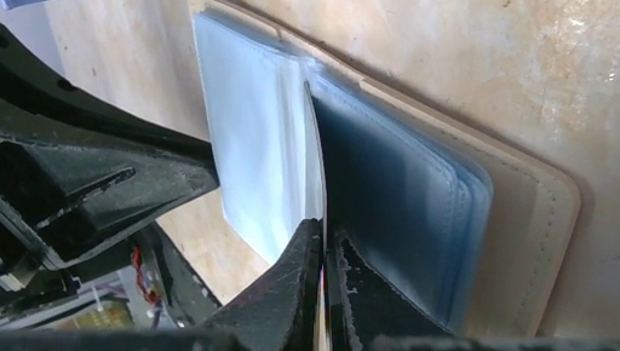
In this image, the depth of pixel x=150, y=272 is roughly 20.4 inches.
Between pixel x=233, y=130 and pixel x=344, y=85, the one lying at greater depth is pixel x=233, y=130.
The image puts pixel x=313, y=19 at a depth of 5.7 inches.
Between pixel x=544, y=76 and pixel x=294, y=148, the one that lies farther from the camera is pixel x=294, y=148.
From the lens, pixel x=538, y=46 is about 3.4 inches away.
